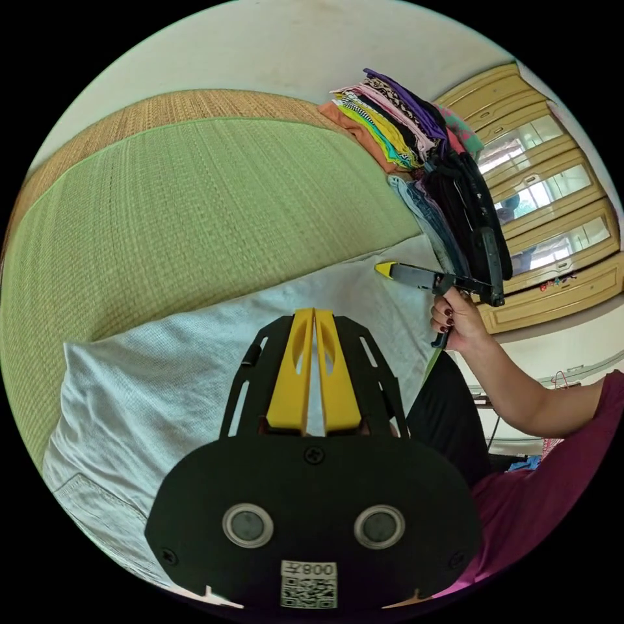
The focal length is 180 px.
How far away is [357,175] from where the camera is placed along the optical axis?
56.5cm

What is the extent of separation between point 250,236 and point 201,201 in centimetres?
13.4

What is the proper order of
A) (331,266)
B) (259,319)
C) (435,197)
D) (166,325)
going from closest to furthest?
(166,325) → (259,319) → (331,266) → (435,197)

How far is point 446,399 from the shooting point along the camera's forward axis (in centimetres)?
47.7

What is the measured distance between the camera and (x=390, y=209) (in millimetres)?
612

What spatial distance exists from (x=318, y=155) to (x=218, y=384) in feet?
2.389

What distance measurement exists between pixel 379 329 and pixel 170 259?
1.482ft

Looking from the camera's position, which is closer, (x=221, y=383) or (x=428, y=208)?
(x=221, y=383)

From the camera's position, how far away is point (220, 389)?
233mm

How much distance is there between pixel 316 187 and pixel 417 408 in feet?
2.416

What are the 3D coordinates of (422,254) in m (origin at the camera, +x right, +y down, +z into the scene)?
(0.442, -0.262, 0.657)

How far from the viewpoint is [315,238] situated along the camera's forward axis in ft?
1.293

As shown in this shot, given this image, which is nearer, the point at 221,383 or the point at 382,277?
the point at 221,383

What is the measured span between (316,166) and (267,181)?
0.219 meters

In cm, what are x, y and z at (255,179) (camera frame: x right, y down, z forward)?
(-14.3, -33.0, 35.1)

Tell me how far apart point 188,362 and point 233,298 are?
0.123m

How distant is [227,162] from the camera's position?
322mm

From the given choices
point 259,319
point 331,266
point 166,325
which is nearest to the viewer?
point 166,325

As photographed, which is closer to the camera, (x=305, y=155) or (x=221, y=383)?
(x=221, y=383)

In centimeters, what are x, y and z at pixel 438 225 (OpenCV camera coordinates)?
(56.7, -42.3, 66.9)

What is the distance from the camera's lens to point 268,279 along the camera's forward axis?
0.321 meters

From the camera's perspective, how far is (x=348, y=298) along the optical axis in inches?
15.40

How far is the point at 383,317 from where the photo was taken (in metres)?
0.433
